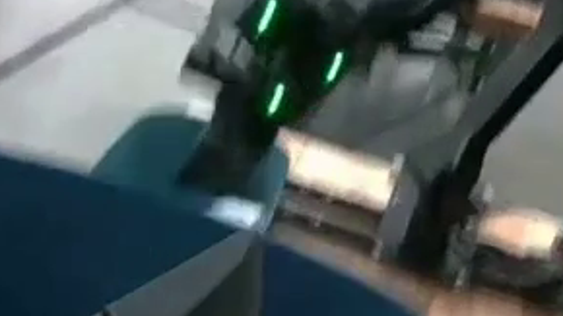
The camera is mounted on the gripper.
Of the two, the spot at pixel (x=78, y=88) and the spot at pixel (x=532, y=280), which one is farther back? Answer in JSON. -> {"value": "spot at pixel (x=78, y=88)"}
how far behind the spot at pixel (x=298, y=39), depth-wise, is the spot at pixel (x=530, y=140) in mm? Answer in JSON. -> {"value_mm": 2251}
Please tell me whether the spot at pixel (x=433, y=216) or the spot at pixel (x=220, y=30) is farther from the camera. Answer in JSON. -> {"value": "spot at pixel (x=433, y=216)"}
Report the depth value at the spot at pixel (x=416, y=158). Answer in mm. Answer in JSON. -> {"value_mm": 745}
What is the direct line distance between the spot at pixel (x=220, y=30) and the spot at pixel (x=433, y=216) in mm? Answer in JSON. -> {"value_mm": 357}
